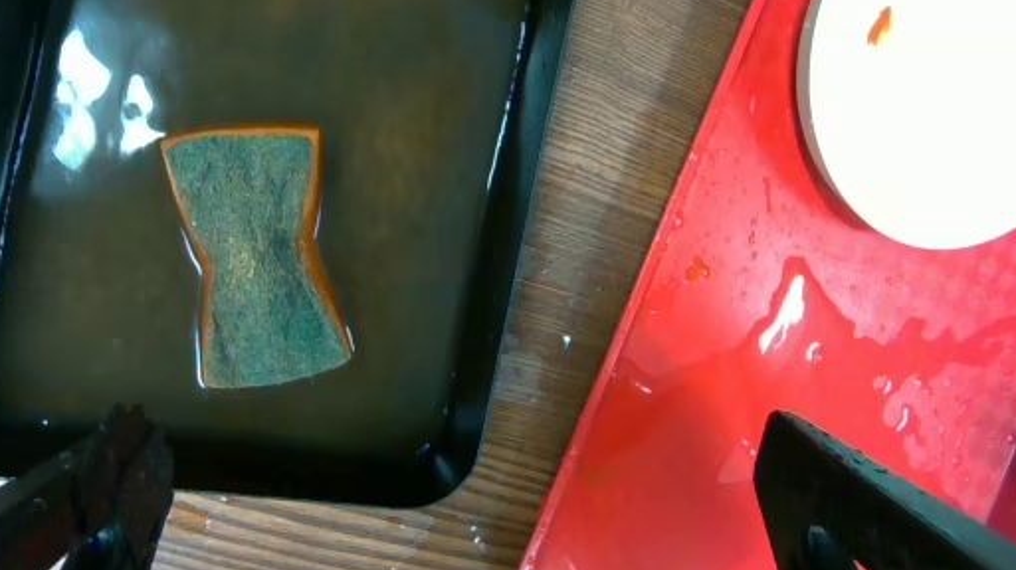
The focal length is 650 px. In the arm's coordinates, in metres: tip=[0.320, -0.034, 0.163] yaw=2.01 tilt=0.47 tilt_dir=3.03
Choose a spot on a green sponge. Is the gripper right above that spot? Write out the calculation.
Green sponge: at (244, 171)
Spot straight below the gripper: (352, 279)
Offset right in the image ≈ -0.040 m
Offset up in the image ≈ 0.043 m
Image right, in the arm's axes = (cos(yaw), sin(yaw)) = (cos(2.01), sin(2.01)) = (-0.425, 0.905)
Image up, in the arm's axes = (-sin(yaw), cos(yaw)) = (-0.905, -0.425)
Move = offset right * image right + offset up * image up = -0.040 * (-0.425, 0.905) + 0.043 * (-0.905, -0.425) = (-0.022, -0.054) m
Target = tip + move = (0.320, -0.034) + (-0.022, -0.054) = (0.298, -0.088) m
Distance to move = sqrt((-0.022)^2 + (-0.054)^2) = 0.058 m
Lined up (within 0.02 m)? 0.058 >= 0.02, so no
